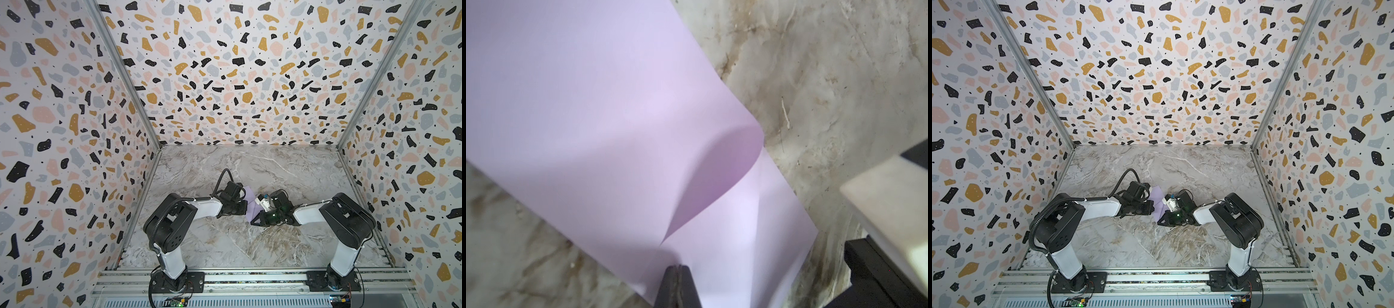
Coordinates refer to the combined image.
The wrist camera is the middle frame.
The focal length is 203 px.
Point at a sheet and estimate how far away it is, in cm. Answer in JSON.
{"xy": [551, 99], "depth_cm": 7.2}
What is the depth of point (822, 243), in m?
0.151
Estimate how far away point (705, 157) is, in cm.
10.2
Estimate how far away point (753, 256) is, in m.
0.118
